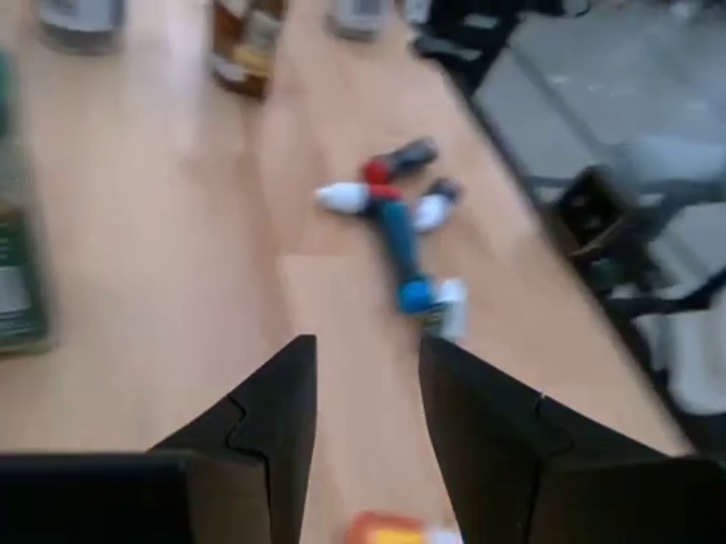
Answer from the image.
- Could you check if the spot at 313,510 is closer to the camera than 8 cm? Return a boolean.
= False
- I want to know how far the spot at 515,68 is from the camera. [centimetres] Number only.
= 284.7
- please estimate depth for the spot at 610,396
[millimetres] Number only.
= 269
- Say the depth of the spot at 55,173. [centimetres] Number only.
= 23.4
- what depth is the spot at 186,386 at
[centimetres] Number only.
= 19.0
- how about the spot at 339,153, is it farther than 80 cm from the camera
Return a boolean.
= False
